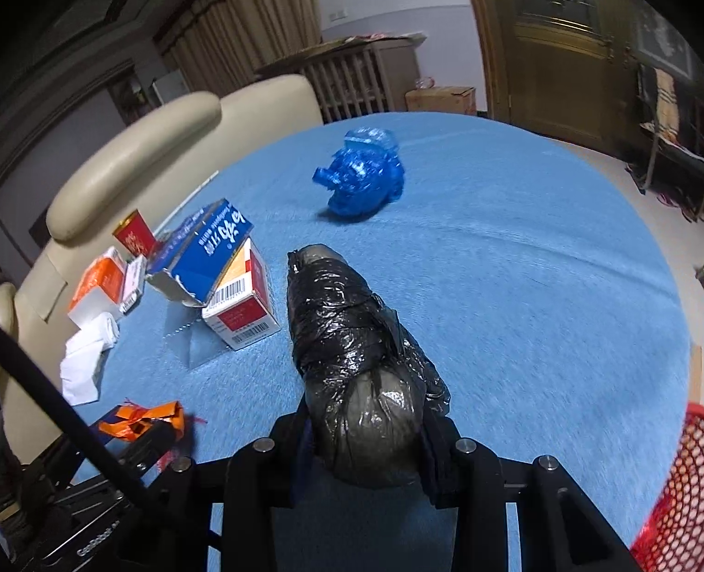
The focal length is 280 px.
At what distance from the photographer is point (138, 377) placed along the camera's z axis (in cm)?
22.8

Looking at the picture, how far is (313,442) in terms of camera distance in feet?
0.283

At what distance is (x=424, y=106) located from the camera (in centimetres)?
172.3

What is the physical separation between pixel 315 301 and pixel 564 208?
0.887 ft

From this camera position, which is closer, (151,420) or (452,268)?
(151,420)

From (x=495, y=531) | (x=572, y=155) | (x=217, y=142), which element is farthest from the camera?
(x=217, y=142)

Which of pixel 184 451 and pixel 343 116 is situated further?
pixel 343 116

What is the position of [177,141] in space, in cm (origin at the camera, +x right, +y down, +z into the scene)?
(-40.8, -35.2, 51.6)

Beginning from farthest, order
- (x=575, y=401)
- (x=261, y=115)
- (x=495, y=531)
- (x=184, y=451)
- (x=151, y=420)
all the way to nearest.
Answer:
(x=261, y=115) → (x=184, y=451) → (x=151, y=420) → (x=575, y=401) → (x=495, y=531)

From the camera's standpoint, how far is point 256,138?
2.264ft

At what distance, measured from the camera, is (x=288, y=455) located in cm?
6.8

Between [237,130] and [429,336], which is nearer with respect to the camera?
[429,336]

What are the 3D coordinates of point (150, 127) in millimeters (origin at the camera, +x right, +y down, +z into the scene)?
(-448, -369, 441)

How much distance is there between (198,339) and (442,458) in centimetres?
24.1

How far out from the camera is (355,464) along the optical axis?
78mm

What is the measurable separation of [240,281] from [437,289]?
14.2 centimetres

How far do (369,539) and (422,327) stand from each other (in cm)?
13.5

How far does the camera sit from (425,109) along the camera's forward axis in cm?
173.9

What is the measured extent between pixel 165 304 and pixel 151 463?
239 millimetres

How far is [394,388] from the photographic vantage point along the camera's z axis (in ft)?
0.288

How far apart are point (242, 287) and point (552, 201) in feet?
1.000

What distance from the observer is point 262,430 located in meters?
0.161

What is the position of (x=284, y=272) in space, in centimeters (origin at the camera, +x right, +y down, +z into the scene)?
(-6.3, -1.3, 26.1)
